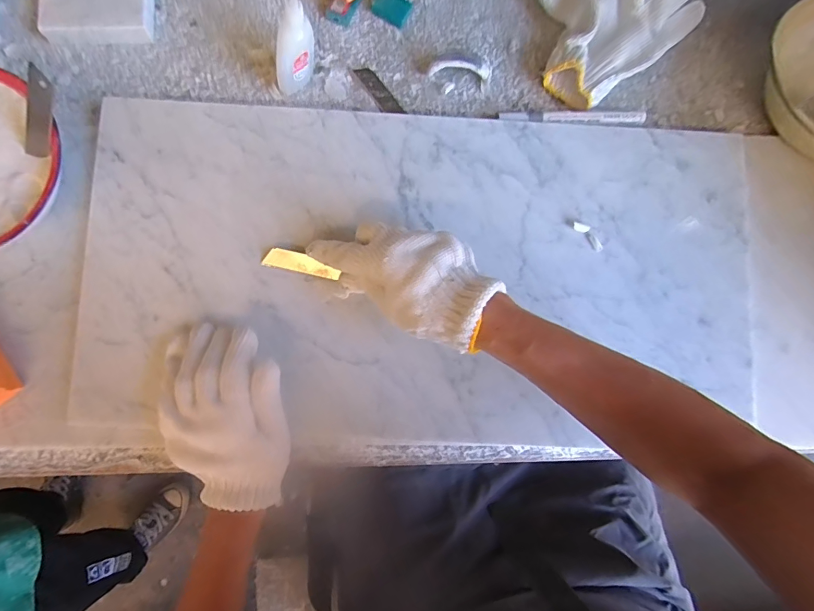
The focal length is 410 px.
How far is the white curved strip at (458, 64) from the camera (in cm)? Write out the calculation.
Edge pixels: (428, 68), (491, 71)
Real span ≈ 6.2 cm
Span in the image = sqrt((491 - 428)^2 + (71 - 68)^2) = 63 px
Depth = focal length * real span / span in the image = 410 * 6.2 / 63 = 40.3 cm
